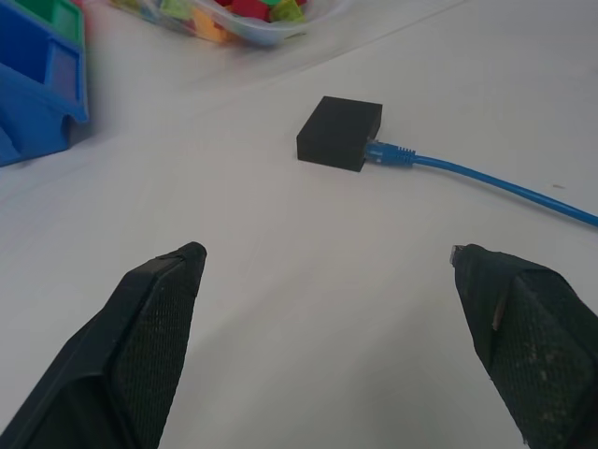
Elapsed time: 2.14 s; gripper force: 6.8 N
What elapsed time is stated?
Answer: The stated elapsed time is 2.14 s.
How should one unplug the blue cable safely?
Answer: Grasp it by the connector, release any latch, and pull it straight out rather than tugging on the cord.
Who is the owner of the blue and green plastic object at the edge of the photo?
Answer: The photo does not indicate ownership.
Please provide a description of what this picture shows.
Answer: Two dark gripper fingers extend over a white surface on which there are a small black box with a blue cable plugged into it, a blue and green plastic object, and a clear container of colorful items.
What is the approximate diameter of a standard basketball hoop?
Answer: About 46 centimeters (18 inches).
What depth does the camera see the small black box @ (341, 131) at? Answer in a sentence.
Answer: From the viewpoint of this photo, the small black box @ (341, 131) is 236 mm away.
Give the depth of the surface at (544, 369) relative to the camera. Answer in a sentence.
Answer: In this image, the depth of the surface at (544, 369) is roughly 64 mm.
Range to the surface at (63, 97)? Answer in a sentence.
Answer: Seen from the camera, the surface at (63, 97) lies at a depth of 245 mm.
